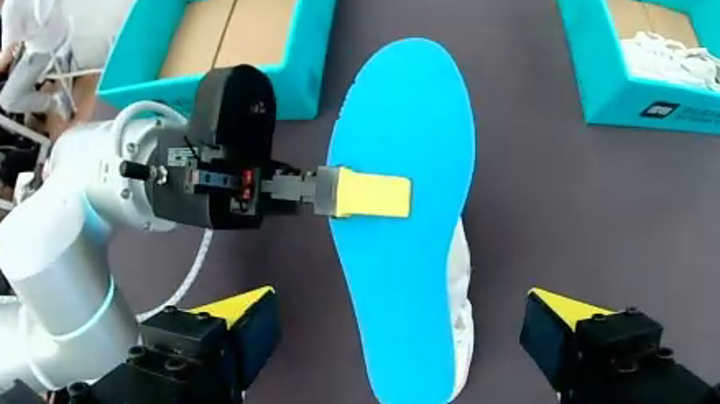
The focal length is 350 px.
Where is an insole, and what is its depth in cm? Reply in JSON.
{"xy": [405, 119], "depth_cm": 20.7}
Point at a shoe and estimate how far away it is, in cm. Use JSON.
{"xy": [653, 56], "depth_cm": 41.3}
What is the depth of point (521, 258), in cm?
43.4
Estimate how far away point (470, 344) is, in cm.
37.2
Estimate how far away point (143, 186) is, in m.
0.20
